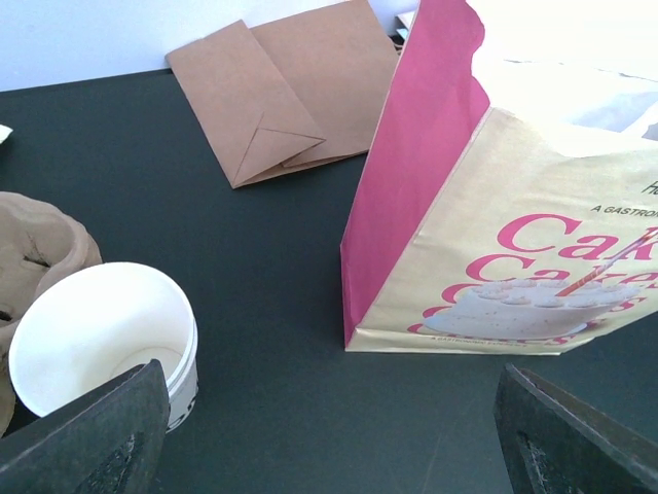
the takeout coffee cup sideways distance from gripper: 0.14 meters to the left
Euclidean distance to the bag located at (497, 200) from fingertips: 0.11 meters
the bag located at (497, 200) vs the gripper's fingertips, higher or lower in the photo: higher
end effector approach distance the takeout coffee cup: 0.14 meters
